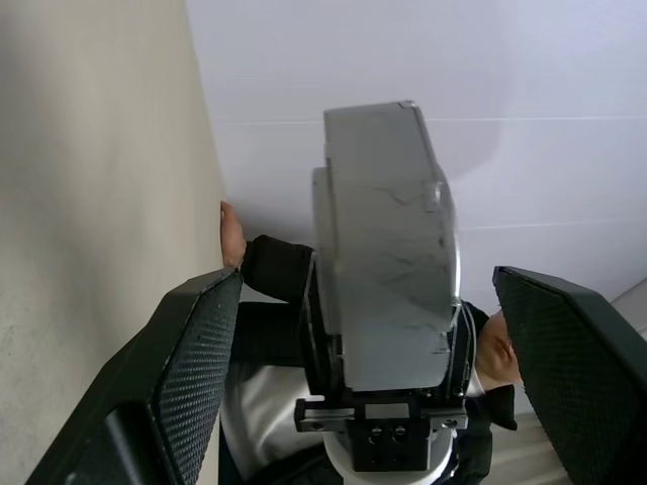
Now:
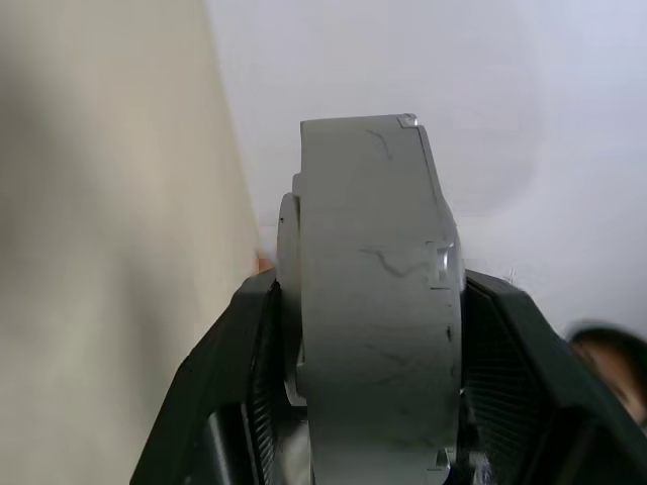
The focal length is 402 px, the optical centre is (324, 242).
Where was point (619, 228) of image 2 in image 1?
[581, 185]
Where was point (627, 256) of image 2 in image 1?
[585, 212]
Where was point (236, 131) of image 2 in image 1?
[201, 49]
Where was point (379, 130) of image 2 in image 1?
moved
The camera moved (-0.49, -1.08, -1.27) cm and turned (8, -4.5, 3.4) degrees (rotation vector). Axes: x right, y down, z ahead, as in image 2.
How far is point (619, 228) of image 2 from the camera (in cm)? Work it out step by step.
Match in image 1: (581, 185)
Lens distortion: small
With the camera's turn undone = (581, 185) rotated by (-8, 4.5, -3.4) degrees = (622, 223)
Disparity in y = 223 − 228 = -5 px, too small to triangulate
Depth by eye ≈ 83.0 cm
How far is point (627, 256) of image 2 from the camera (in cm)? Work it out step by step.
Match in image 1: (585, 212)
Lens distortion: small
With the camera's turn undone = (585, 212) rotated by (-8, 4.5, -3.4) degrees = (631, 251)
Disparity in y = 251 − 256 = -5 px, too small to triangulate
Depth by eye ≈ 86.0 cm
